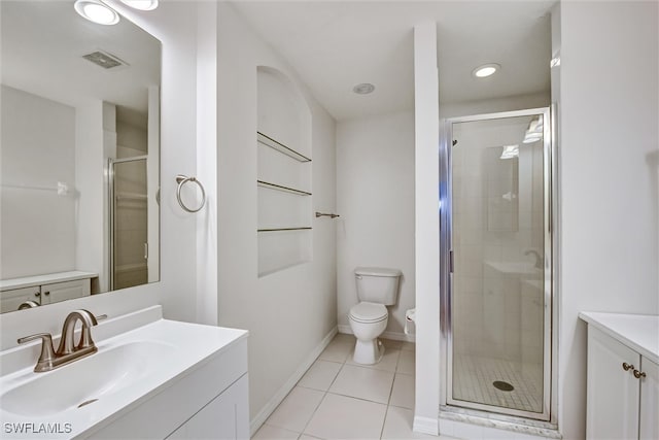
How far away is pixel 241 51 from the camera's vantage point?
63.9 inches

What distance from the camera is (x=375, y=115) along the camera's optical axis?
3119 millimetres

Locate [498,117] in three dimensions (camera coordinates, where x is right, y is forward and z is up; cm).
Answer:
(104, 174, 62)

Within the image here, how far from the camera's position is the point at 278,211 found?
89.0 inches

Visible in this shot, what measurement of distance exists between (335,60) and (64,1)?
4.95 feet

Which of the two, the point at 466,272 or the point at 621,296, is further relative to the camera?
the point at 466,272

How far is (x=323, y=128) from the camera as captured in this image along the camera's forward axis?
290 centimetres

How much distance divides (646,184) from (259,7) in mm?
2166

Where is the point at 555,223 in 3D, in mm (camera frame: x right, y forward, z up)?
(1224, 1545, -17)

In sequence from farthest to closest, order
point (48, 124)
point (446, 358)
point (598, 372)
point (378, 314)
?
point (378, 314) → point (446, 358) → point (598, 372) → point (48, 124)

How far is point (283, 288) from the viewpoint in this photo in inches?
80.4

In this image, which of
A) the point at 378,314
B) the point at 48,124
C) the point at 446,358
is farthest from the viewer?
the point at 378,314

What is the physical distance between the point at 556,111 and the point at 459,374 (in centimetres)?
162

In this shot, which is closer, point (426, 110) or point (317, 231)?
point (426, 110)

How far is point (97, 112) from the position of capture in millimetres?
1090

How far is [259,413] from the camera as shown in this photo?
1.71m

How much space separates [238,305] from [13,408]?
34.7 inches

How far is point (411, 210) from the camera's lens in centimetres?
298

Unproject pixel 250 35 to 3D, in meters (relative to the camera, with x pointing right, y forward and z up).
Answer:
(-0.47, 1.71, 1.10)

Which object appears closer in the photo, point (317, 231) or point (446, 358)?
point (446, 358)

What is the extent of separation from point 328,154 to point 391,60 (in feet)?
3.79

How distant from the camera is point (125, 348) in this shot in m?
1.03

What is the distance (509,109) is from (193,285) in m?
2.97
